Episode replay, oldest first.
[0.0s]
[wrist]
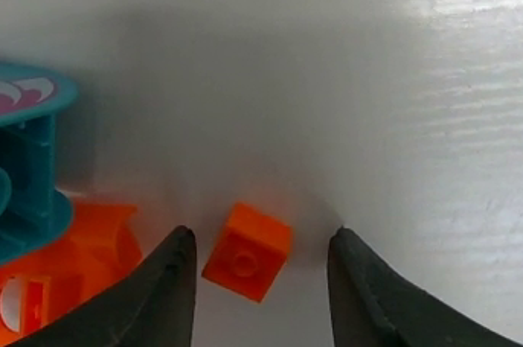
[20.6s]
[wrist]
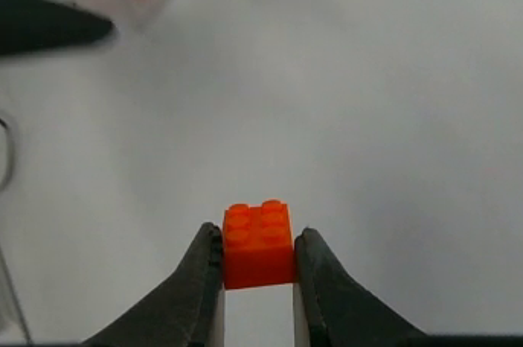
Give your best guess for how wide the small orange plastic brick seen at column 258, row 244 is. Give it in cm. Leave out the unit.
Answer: 1.5
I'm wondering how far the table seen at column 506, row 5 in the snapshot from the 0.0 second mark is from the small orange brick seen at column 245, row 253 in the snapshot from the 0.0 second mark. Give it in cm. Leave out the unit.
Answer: 7.9
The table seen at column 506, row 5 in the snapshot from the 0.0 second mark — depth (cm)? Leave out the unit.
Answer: 12.6
